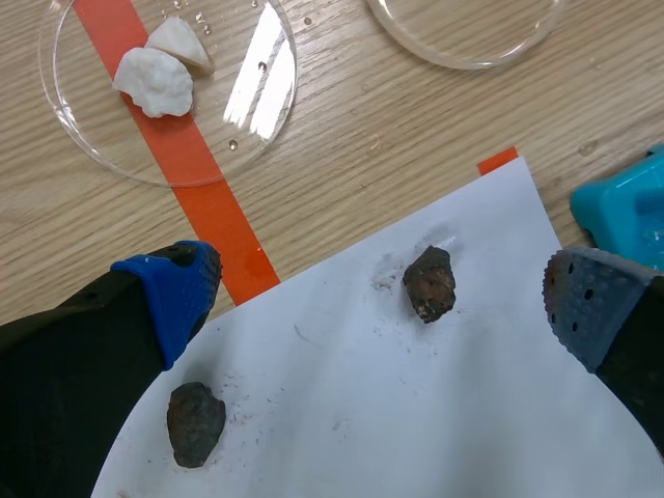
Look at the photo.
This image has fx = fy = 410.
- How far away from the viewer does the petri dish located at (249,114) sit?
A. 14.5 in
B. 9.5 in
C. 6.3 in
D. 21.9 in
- C. 6.3 in
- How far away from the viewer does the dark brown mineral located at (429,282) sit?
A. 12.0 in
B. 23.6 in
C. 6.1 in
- C. 6.1 in
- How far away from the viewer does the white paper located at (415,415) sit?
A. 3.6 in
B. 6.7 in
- B. 6.7 in
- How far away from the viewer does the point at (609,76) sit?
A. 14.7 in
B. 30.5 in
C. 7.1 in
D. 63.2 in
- C. 7.1 in
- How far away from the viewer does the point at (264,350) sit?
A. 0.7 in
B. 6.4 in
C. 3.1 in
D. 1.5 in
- B. 6.4 in
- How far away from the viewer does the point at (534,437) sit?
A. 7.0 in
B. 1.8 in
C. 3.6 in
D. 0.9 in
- A. 7.0 in
